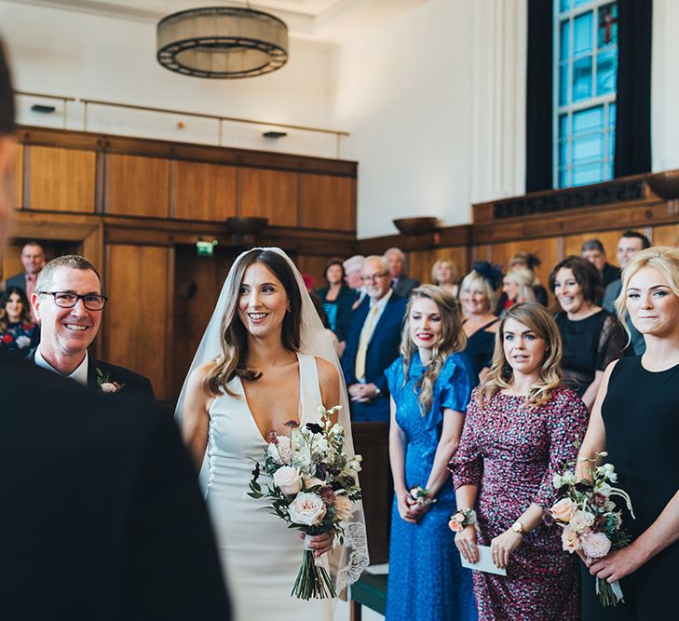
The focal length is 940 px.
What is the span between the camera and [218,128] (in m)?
15.3

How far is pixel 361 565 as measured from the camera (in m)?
4.07

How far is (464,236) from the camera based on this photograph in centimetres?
1295

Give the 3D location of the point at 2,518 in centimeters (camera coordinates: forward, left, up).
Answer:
(75, 27, -16)

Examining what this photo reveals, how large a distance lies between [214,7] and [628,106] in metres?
5.25

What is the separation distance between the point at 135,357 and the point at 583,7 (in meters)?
7.80

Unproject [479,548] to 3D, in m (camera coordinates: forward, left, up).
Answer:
(4.11, -0.61, -1.04)

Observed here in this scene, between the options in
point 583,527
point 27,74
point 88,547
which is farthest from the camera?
point 27,74

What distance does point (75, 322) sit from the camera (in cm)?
359

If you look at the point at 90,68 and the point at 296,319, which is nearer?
the point at 296,319

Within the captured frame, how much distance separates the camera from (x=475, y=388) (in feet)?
14.5

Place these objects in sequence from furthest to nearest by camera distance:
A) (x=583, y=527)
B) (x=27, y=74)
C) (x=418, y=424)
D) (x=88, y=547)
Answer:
(x=27, y=74) > (x=418, y=424) > (x=583, y=527) > (x=88, y=547)

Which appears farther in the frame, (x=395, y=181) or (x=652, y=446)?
(x=395, y=181)

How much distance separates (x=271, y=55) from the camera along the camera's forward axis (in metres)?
12.8

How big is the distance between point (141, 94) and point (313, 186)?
307 cm

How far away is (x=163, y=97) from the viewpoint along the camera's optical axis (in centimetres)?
1494

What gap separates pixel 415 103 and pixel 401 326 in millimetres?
7727

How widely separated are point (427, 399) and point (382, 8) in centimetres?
1118

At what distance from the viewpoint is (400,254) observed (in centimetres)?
1026

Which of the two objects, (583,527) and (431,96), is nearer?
(583,527)

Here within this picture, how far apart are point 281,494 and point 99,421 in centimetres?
272

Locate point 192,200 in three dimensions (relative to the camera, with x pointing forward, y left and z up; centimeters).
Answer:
(1443, 225, 168)

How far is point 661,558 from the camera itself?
346 centimetres
